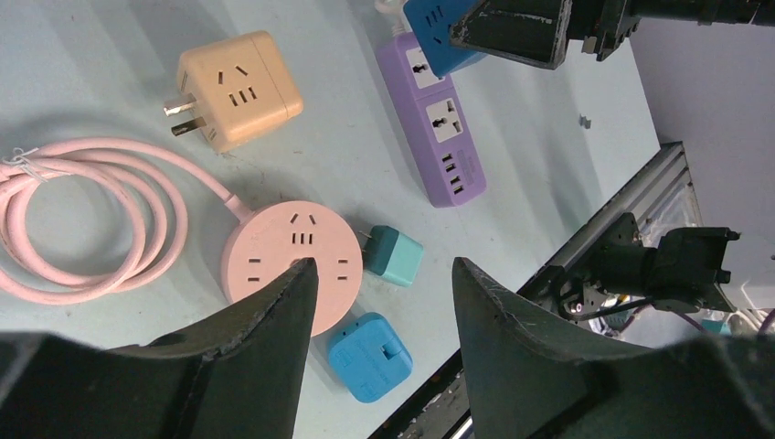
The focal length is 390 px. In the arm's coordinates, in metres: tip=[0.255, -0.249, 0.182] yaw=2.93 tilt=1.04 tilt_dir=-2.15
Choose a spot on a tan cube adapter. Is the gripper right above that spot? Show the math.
Tan cube adapter: at (240, 96)
Going straight down, the gripper lands at: (267, 255)
Error right in the image: about -0.032 m
Error up in the image: about 0.097 m
Image right, in the arm's axes = (cos(yaw), sin(yaw)) = (cos(2.93), sin(2.93)) = (-0.978, 0.210)
Image up, in the arm's axes = (-sin(yaw), cos(yaw)) = (-0.210, -0.978)
Move = error right * image right + error up * image up = -0.032 * (-0.978, 0.210) + 0.097 * (-0.210, -0.978) = (0.011, -0.102) m
New position = tip + move = (0.255, -0.249) + (0.011, -0.102) = (0.266, -0.351) m
Distance to move = sqrt(0.011^2 + (-0.102)^2) = 0.103 m
Lined up (within 0.02 m)? 0.103 >= 0.02, so no
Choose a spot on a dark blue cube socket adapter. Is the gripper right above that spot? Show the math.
Dark blue cube socket adapter: at (369, 358)
Going straight down, the gripper lands at: (267, 255)
Error right in the image: about 0.077 m
Error up in the image: about -0.085 m
Image right, in the arm's axes = (cos(yaw), sin(yaw)) = (cos(2.93), sin(2.93)) = (-0.978, 0.210)
Image up, in the arm's axes = (-sin(yaw), cos(yaw)) = (-0.210, -0.978)
Move = error right * image right + error up * image up = 0.077 * (-0.978, 0.210) + (-0.085) * (-0.210, -0.978) = (-0.057, 0.099) m
New position = tip + move = (0.255, -0.249) + (-0.057, 0.099) = (0.198, -0.150) m
Distance to move = sqrt((-0.057)^2 + 0.099^2) = 0.114 m
Lined up (within 0.02 m)? 0.114 >= 0.02, so no
